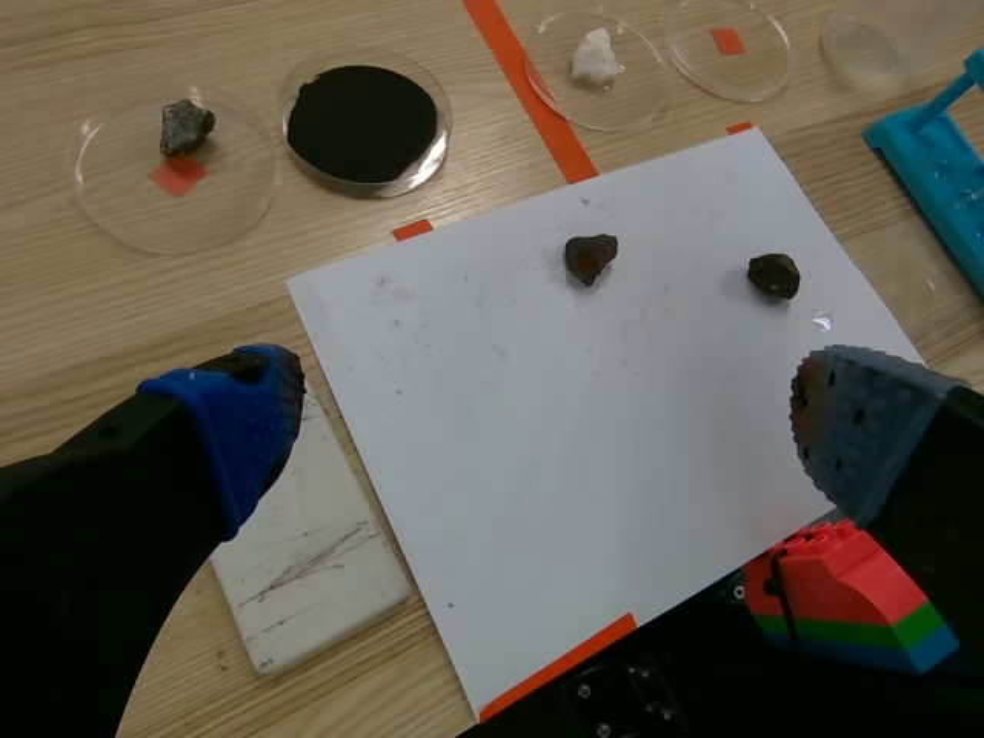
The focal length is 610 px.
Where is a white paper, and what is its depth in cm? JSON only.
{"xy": [538, 460], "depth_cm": 27.3}
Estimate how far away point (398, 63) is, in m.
0.331
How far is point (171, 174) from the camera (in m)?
0.285
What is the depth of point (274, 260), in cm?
28.0
